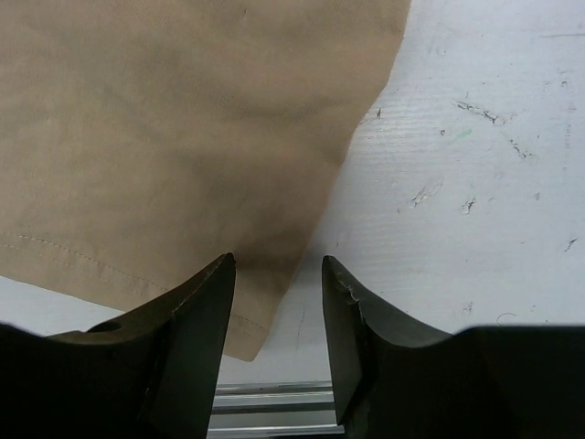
viewer distance to the surface at (x=435, y=284) ... 16.2 cm.
viewer distance to the surface at (x=76, y=93) ... 11.9 cm.
range to the surface at (x=457, y=115) ... 12.5 cm.
the surface at (x=275, y=234) depth from viewpoint ... 14.8 cm.
depth at the surface at (x=73, y=15) ... 10.7 cm.
nearest to cam (the surface at (x=310, y=15)|the surface at (x=245, y=352)) ... The surface at (x=310, y=15).
